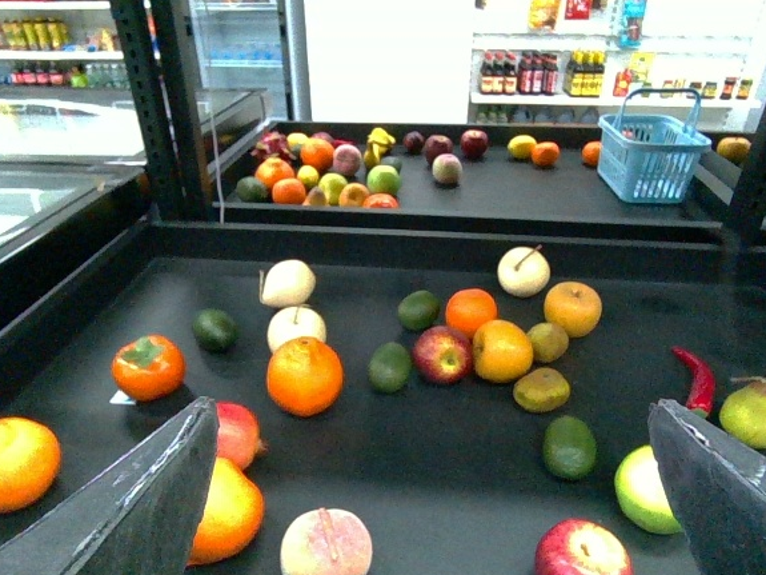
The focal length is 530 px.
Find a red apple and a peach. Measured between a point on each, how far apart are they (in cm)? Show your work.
Red apple: pixel (582, 566), depth ~ 46.5 cm
Peach: pixel (325, 550), depth ~ 48.3 cm
Gap across the image ~ 22.9 cm
Depth gap = 48.3 - 46.5 = 1.8 cm
Straight-line distance = sqrt(gap across the image**2 + depth gap**2) = sqrt(22.9**2 + 1.8**2) = 23.0 cm
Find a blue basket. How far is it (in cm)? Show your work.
Location: (650, 154)
Edge pixels: (602, 146), (709, 146)
Span in pixels = 709 - 602 = 107 px
Actual span ~ 30.3 cm
Depth = focal length * actual span / span in pixels = 530 * 30.3 / 107 = 150.1 cm
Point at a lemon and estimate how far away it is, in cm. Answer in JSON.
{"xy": [521, 146], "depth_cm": 196.3}
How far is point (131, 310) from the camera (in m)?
0.95
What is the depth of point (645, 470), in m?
0.57
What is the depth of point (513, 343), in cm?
75.7
